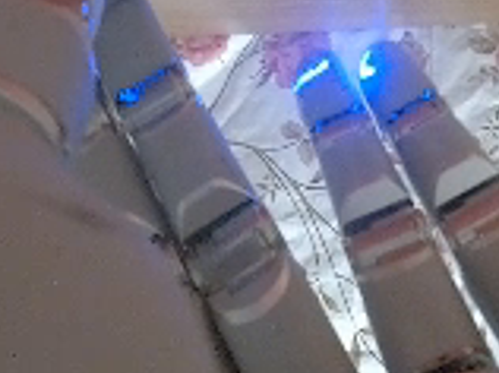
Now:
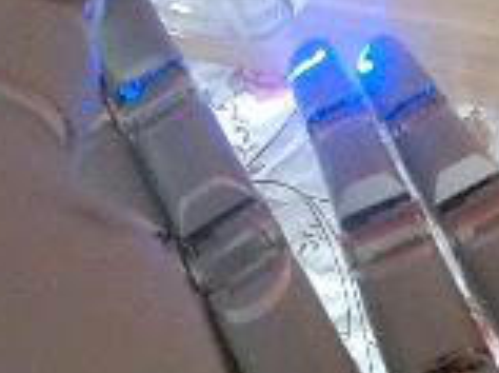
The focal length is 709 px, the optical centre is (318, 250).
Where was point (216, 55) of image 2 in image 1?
hidden
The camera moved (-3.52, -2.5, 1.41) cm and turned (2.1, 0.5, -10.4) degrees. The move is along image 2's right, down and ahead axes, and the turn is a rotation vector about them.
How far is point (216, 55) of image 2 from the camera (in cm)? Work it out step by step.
Same point in image 1: hidden, so can't triangulate
Estimated depth: about 58.8 cm
